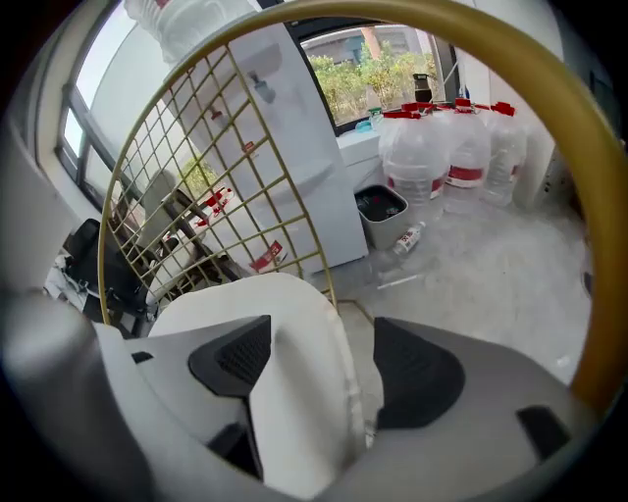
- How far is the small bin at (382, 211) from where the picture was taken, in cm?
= 63.2
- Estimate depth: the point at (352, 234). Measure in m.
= 0.555
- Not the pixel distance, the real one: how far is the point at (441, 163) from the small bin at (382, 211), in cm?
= 31.7
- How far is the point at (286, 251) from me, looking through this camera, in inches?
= 25.6
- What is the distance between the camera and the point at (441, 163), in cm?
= 41.7
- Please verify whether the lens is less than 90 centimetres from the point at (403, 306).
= Yep.
